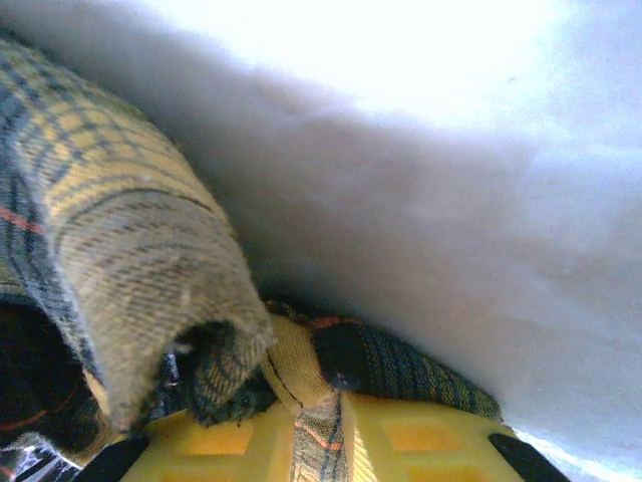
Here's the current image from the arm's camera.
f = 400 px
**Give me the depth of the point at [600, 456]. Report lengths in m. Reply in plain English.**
Somewhere near 0.070 metres.

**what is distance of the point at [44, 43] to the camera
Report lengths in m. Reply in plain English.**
Close to 0.075 metres.

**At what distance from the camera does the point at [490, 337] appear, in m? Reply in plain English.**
Its depth is about 0.066 metres.

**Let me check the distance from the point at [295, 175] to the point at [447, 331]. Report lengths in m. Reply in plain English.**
The distance is about 0.038 metres.

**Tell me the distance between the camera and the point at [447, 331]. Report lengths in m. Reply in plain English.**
About 0.070 metres.

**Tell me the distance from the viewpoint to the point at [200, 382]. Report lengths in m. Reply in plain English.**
Close to 0.064 metres.

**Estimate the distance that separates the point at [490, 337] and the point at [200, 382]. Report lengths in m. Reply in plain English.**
I get 0.049 metres.

